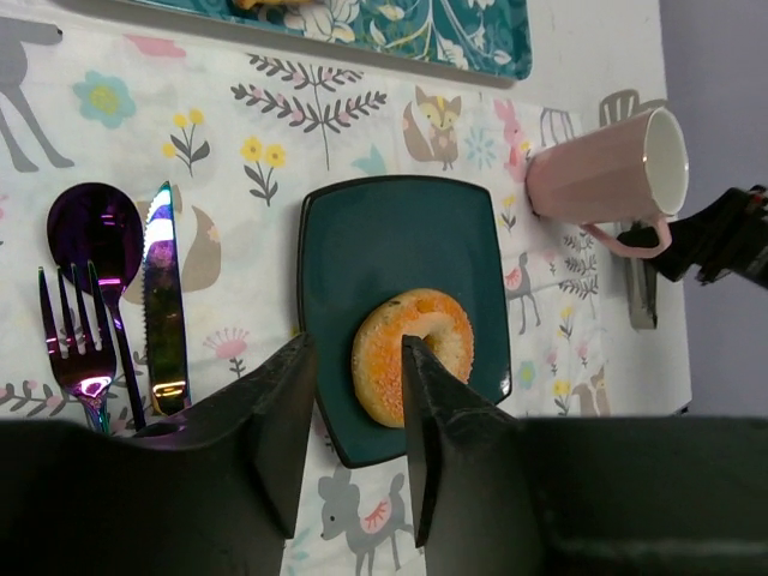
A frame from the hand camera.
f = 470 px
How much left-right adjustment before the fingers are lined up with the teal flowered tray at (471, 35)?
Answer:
8.3 cm to the right
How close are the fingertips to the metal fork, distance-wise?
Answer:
around 14.9 cm
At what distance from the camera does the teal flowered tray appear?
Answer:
around 39.1 cm
